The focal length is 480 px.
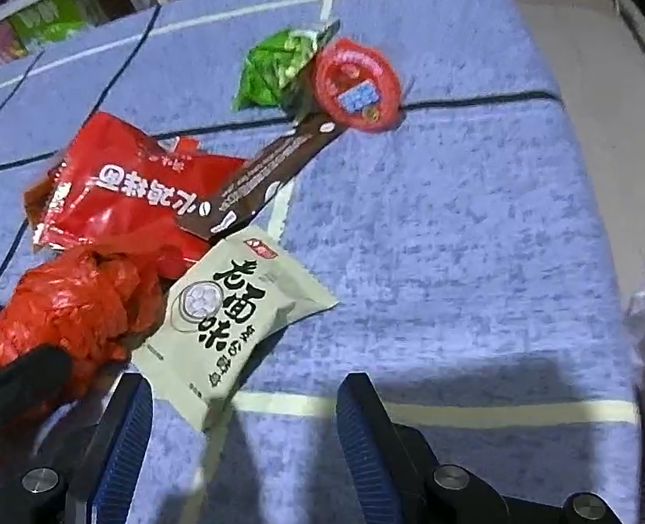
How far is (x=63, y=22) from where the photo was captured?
906 mm

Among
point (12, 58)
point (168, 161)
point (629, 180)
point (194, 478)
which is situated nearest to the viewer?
point (194, 478)

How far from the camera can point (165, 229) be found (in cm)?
21.0

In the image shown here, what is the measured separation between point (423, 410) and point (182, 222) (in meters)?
0.131

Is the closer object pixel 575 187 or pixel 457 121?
pixel 575 187

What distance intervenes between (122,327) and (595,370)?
0.563 feet

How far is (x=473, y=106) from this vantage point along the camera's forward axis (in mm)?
227

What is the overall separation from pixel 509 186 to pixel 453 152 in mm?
32

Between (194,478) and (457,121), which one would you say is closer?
(194,478)

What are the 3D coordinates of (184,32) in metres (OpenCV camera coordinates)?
(-0.108, -0.193, 0.359)

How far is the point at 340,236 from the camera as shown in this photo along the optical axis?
198mm

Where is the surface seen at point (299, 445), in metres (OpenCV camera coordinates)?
(-0.006, 0.060, 0.151)

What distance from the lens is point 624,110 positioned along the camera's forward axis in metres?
0.778

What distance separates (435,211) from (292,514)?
127mm

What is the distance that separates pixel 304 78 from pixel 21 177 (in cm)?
21.9

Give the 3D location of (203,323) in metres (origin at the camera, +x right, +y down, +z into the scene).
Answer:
(-0.044, 0.023, 0.177)

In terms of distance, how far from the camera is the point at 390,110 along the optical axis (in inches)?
8.62

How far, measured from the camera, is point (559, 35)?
0.945 m

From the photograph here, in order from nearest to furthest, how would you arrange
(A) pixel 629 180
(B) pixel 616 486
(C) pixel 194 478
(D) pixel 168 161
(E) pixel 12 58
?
(B) pixel 616 486
(C) pixel 194 478
(D) pixel 168 161
(A) pixel 629 180
(E) pixel 12 58

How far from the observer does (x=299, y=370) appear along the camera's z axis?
0.167 metres

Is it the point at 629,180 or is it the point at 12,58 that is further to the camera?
the point at 12,58

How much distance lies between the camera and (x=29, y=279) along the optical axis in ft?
0.541

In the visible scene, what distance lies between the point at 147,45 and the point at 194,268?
0.884 feet
